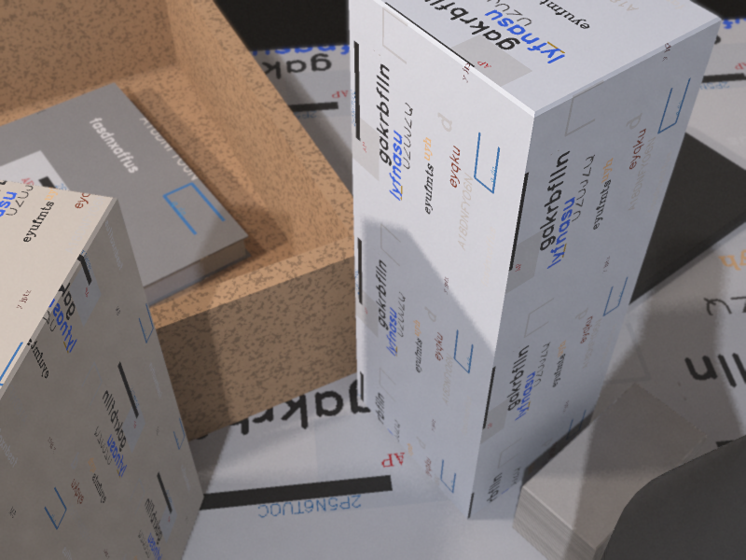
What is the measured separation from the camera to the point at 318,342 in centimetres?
37.1

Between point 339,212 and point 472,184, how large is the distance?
125mm

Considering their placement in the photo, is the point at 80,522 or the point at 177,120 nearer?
the point at 80,522

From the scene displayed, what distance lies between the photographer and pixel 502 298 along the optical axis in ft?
0.835

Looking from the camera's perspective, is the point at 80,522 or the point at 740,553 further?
the point at 80,522

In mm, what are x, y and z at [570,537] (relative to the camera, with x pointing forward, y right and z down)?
(319, 69, 90)

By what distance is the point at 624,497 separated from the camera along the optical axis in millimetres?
323

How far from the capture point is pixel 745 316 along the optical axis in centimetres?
42.0

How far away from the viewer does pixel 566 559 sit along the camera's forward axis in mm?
331

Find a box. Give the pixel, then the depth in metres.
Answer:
(506, 214), 0.233 metres

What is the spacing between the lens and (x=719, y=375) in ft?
1.307

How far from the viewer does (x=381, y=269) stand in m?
0.311

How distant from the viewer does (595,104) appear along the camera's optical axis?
21.9cm

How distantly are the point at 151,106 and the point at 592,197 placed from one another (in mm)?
335

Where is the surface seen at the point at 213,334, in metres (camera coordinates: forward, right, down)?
(0.337, -0.059, 0.020)

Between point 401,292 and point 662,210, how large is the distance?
20.4 centimetres

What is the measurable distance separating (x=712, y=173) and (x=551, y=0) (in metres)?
0.270

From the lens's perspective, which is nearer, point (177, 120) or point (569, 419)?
point (569, 419)
